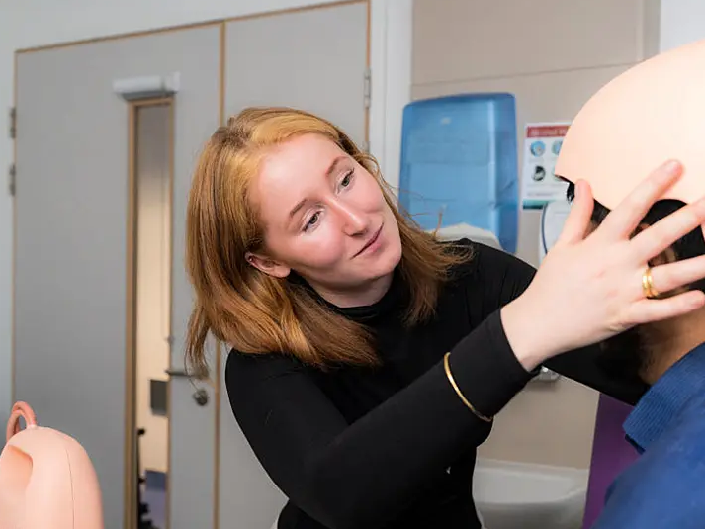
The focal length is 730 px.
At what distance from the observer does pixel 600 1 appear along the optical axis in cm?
181

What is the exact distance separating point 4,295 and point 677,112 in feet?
9.76

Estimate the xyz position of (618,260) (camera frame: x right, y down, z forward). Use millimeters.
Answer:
(230, -3, 620)

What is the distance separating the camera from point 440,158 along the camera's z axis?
1.99m

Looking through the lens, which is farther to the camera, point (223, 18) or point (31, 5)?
point (31, 5)

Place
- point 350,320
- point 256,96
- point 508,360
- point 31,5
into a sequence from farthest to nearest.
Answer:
point 31,5 > point 256,96 > point 350,320 > point 508,360

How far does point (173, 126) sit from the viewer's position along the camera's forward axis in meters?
2.60

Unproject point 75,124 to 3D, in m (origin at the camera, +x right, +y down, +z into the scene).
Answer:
(-1.05, -0.53, 2.83)

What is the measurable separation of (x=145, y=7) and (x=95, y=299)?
108 cm

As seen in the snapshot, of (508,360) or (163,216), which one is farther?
(163,216)

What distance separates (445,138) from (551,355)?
4.58 feet

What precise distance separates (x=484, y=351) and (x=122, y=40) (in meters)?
2.41

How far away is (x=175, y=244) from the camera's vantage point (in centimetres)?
259

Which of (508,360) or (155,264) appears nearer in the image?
(508,360)

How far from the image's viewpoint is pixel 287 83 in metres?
2.35

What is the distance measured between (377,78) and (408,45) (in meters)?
0.14

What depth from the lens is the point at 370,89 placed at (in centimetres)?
222

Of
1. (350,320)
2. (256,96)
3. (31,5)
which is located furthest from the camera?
(31,5)

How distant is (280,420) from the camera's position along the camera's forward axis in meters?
0.92

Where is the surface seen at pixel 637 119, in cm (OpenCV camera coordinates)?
(27, -14, 68)

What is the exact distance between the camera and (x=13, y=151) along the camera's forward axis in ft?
9.87

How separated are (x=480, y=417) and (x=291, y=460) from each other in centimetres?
27

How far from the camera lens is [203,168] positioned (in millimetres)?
1100
